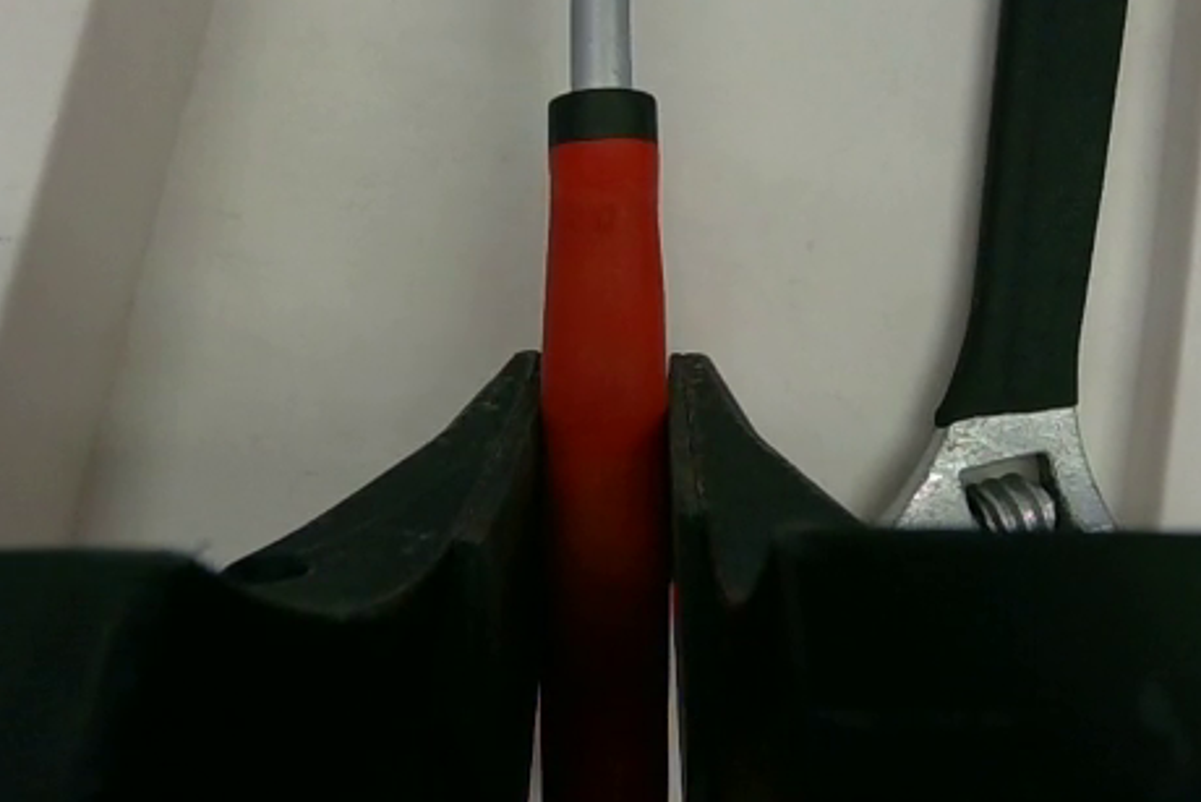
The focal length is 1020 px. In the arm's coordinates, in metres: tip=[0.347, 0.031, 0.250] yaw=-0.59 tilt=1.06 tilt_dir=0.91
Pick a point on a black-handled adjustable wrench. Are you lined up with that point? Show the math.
Black-handled adjustable wrench: pixel (1061, 66)
Going straight down, the gripper lands at: (609, 374)
Gap right in the picture ≈ 0.082 m
Gap up in the picture ≈ 0.055 m
Picture right, in the arm's axes = (cos(yaw), sin(yaw)) = (cos(-0.59), sin(-0.59)) = (0.831, -0.556)
Picture up, in the arm's axes = (-sin(yaw), cos(yaw)) = (0.556, 0.831)
Move = gap right · picture right + gap up · picture up = 0.082 · (0.831, -0.556) + 0.055 · (0.556, 0.831) = (0.099, 0.000) m
Goal = tip + move = (0.347, 0.031) + (0.099, 0.000) = (0.446, 0.031) m
Length of the move = √(0.099² + 0.000²) = 0.099 m
Lined up (within 0.02 m)? 0.099 ≥ 0.02, so no
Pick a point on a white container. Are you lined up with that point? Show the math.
White container: pixel (332, 14)
Going straight down, the gripper lands at: (609, 374)
Gap right in the picture ≈ -0.046 m
Gap up in the picture ≈ 0.063 m
Picture right, in the arm's axes = (cos(yaw), sin(yaw)) = (cos(-0.59), sin(-0.59)) = (0.831, -0.556)
Picture up, in the arm's axes = (-sin(yaw), cos(yaw)) = (0.556, 0.831)
Move = gap right · picture right + gap up · picture up = -0.046 · (0.831, -0.556) + 0.063 · (0.556, 0.831) = (-0.003, 0.078) m
Goal = tip + move = (0.347, 0.031) + (-0.003, 0.078) = (0.344, 0.109) m
Length of the move = √((-0.003)² + 0.078²) = 0.078 m
Lined up (within 0.02 m)? 0.078 ≥ 0.02, so no
